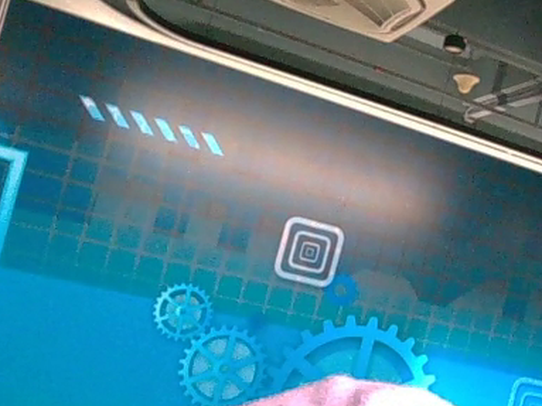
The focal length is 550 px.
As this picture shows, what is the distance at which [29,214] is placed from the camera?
742 millimetres

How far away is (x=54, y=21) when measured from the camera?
0.743 m

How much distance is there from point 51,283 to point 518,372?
0.725 m

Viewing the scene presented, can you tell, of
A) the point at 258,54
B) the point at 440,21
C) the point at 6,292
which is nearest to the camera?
the point at 6,292

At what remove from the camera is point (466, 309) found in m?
0.847

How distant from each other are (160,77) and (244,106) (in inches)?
4.62

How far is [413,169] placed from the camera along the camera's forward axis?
0.828 metres

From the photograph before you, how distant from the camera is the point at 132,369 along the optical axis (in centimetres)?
76.8

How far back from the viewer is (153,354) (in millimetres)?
772

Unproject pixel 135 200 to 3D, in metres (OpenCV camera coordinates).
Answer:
(-0.180, -0.003, 0.765)

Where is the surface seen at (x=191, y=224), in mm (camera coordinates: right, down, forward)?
(-107, 30, 778)

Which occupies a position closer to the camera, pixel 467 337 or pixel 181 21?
pixel 467 337

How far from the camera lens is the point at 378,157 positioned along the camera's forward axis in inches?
32.27

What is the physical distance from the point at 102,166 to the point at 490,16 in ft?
10.233

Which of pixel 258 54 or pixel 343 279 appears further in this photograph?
pixel 258 54

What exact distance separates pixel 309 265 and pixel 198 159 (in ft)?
0.715

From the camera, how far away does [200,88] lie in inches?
30.53

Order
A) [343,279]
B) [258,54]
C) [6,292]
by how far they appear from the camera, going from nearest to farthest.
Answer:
1. [6,292]
2. [343,279]
3. [258,54]

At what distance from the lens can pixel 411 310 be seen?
833 mm

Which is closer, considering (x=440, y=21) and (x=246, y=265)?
(x=246, y=265)

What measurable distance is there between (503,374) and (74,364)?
652 mm

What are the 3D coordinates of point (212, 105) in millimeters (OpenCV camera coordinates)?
(-78, -134, 779)

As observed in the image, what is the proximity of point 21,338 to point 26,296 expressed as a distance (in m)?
0.056
